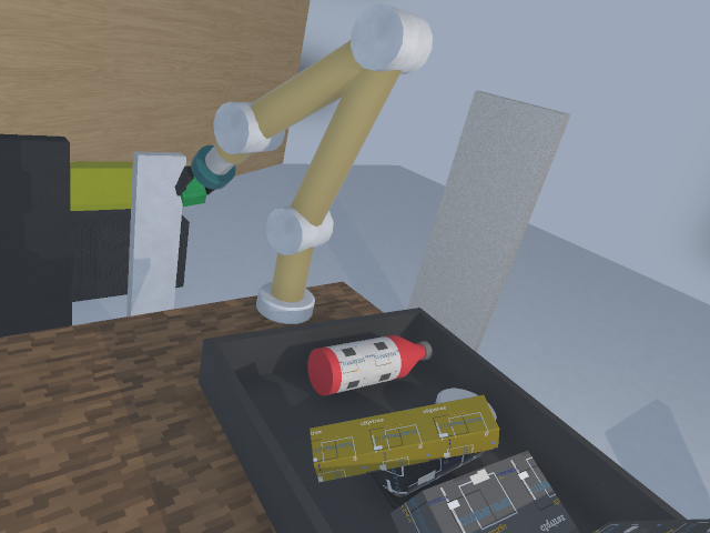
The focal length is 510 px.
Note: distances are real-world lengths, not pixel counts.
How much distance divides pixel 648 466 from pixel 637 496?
79.20 inches

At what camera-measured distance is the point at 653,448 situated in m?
2.442

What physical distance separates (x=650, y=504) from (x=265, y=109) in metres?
0.721

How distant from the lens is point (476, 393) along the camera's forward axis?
80.8cm

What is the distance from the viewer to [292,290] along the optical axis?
2.942 ft

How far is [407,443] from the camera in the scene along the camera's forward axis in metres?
0.543

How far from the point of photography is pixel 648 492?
62.1cm

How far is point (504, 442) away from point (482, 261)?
151.1 centimetres

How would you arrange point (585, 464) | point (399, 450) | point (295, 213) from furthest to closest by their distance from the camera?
point (295, 213), point (585, 464), point (399, 450)

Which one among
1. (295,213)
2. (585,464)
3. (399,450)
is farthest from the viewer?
(295,213)

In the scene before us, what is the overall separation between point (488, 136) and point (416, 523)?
1860 mm

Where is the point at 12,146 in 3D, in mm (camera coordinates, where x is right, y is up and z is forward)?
(-1077, 380, 1515)

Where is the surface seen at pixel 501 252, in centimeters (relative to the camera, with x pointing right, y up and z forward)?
(59.3, 5.7, 212.7)

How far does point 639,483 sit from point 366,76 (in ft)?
2.021

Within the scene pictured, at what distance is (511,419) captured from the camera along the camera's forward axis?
759mm

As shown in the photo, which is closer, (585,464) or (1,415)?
(1,415)

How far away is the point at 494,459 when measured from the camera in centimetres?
71.5

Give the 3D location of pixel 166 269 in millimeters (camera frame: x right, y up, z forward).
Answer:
(-671, -9, 1763)

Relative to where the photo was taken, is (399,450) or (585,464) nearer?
(399,450)

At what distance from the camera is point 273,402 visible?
0.707 metres

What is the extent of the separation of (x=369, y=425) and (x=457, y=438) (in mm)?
93

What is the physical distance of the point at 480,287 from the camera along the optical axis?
222.1 cm
